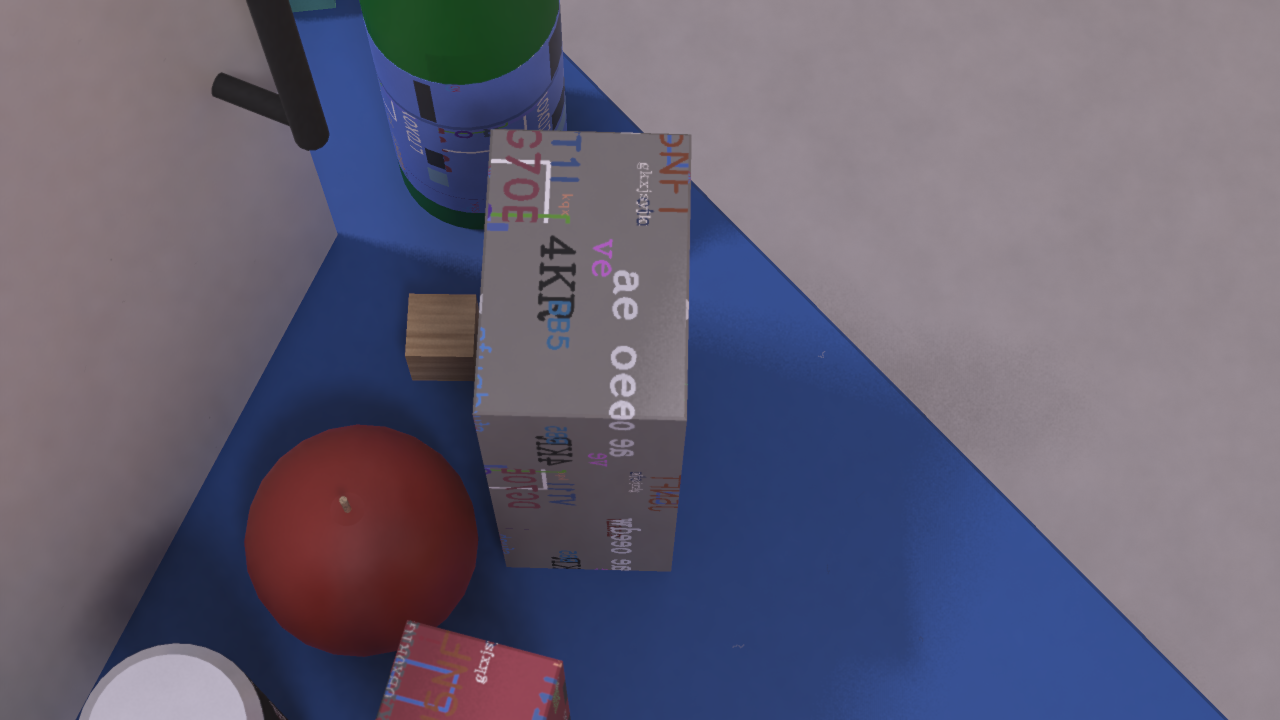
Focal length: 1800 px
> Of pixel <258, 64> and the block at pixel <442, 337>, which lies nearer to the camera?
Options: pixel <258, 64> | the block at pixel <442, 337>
pixel <258, 64>
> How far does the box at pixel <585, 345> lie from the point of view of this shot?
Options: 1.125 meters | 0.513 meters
0.513 meters
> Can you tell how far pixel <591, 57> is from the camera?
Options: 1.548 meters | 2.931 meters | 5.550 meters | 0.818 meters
1.548 meters
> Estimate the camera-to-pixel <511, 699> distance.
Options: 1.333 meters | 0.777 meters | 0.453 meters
0.453 meters
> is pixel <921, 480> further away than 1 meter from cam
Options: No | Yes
No
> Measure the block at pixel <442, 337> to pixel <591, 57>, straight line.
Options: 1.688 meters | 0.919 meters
0.919 meters
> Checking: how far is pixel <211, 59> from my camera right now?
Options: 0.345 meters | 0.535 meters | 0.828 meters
0.535 meters
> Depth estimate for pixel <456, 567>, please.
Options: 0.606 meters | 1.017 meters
0.606 meters
